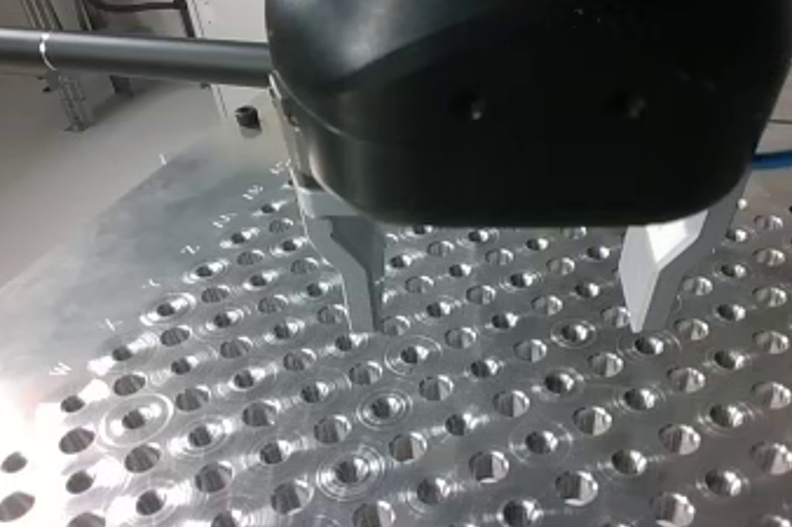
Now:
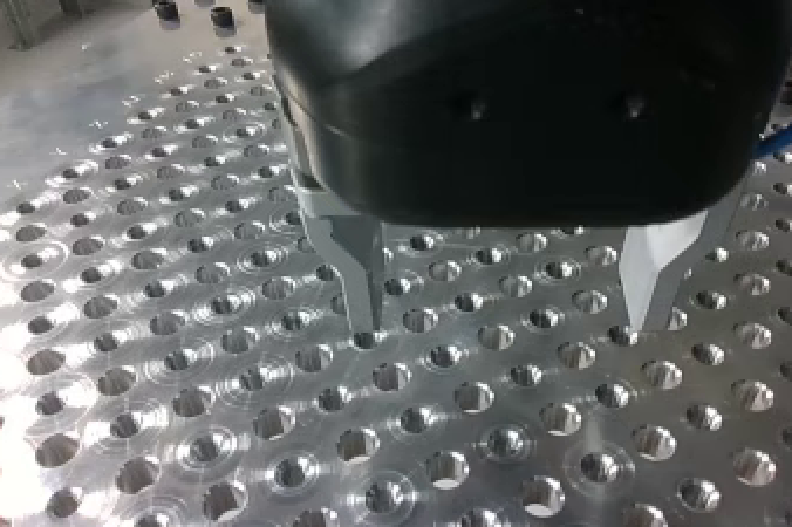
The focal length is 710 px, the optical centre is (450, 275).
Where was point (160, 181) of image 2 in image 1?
[261, 315]
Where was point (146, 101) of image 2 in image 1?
[238, 221]
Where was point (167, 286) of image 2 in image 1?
[282, 447]
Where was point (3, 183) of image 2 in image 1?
[94, 321]
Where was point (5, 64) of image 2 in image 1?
[63, 146]
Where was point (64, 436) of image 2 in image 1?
out of view
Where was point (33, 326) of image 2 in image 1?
[141, 504]
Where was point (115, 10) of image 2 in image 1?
[166, 90]
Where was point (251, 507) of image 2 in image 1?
out of view
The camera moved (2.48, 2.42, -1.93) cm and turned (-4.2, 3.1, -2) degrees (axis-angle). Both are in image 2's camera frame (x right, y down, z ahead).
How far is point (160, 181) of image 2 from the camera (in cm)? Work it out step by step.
Match in image 1: (261, 315)
Lens distortion: small
With the camera's turn undone = (261, 315) rotated by (4.2, -3.1, 2) degrees = (219, 256)
Disparity in y = 256 - 181 = 75 px
Pixels from centre = 256 - 275 = -19 px
Depth = (focal length * move down - pixels from centre * move ahead) / disparity = (710 * 2.42 - (-19) * (-1.93)) / 75 = (1718.2 - 36.67) / 75 = 1681.53 / 75 = 22.4 cm
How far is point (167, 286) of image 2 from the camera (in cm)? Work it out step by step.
Match in image 1: (282, 447)
Lens distortion: small
With the camera's turn undone = (282, 447) rotated by (4.2, -3.1, 2) degrees = (239, 388)
Disparity in y = 388 - 286 = 102 px
Pixels from centre = 388 - 275 = 113 px
Depth = (focal length * move down - pixels from centre * move ahead) / disparity = (710 * 2.42 - 113 * (-1.93)) / 102 = (1718.2 - (-218.09)) / 102 = 1936.29 / 102 = 19.0 cm
